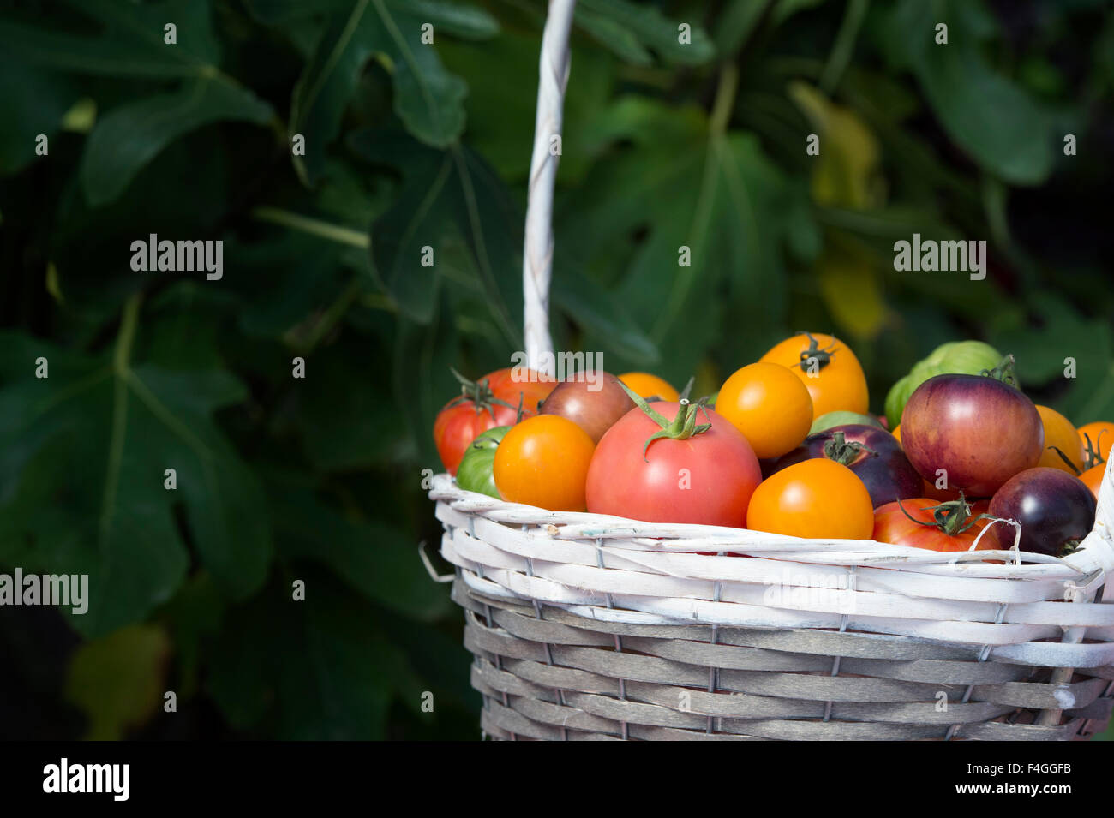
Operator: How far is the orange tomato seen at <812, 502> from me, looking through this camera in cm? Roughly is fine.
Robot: 58
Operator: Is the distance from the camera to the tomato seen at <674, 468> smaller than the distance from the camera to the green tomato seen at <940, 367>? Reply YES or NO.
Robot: YES
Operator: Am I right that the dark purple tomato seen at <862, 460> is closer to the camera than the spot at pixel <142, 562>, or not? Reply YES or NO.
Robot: YES
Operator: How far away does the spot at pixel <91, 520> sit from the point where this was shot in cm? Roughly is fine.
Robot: 93
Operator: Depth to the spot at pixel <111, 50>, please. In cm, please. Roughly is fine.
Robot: 94
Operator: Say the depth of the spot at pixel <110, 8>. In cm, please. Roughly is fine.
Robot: 95
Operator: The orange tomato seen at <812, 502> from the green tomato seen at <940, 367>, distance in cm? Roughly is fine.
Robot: 17
